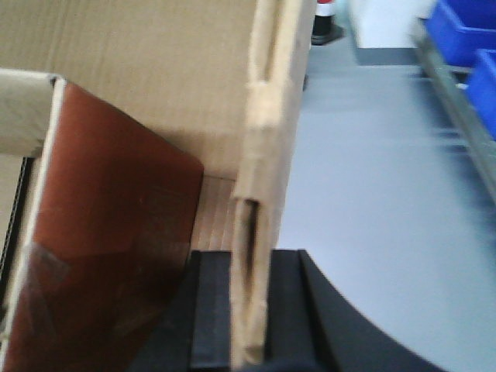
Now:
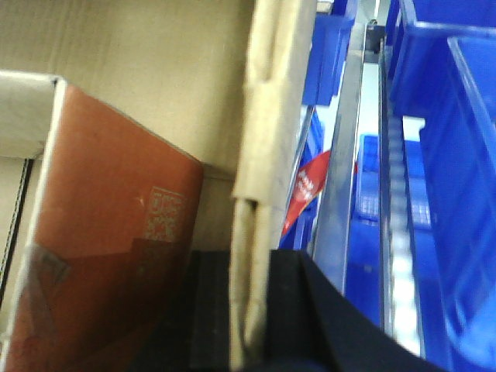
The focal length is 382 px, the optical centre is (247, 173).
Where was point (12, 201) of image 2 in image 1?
[10, 200]
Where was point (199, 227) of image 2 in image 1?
[199, 226]
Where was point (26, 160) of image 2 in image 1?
[25, 158]
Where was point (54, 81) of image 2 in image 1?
[53, 80]
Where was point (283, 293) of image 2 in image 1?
moved
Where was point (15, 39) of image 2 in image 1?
[14, 38]
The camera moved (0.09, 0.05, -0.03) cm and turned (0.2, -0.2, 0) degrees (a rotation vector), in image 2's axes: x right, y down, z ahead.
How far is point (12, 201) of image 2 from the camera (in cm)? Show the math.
In image 1: (10, 200)
Lens distortion: small
With the camera's turn undone = (10, 200) rotated by (-0.2, 0.2, 0) degrees = (12, 201)
Parallax in x = 12 − 12 = 0 px, too small to triangulate
Depth ≈ 26.6 cm
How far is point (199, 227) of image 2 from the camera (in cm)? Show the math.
In image 1: (199, 226)
Lens distortion: small
With the camera's turn undone = (199, 226) rotated by (-0.2, 0.2, 0) degrees = (200, 227)
Parallax in x = 200 − 199 = 1 px, too small to triangulate
Depth ≈ 26.2 cm
